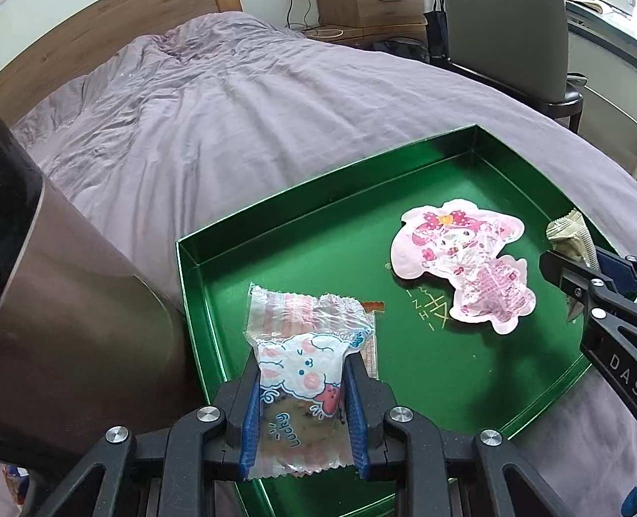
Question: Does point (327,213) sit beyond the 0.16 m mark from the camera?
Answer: yep

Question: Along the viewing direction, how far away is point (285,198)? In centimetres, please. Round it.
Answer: 23 cm.

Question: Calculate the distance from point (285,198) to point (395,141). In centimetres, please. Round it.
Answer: It's about 14 cm.

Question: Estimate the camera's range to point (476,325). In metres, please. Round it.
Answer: Point (476,325) sits about 0.17 m away.

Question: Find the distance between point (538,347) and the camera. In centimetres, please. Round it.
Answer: 16 cm or so.

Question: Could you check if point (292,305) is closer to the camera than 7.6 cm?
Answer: nope

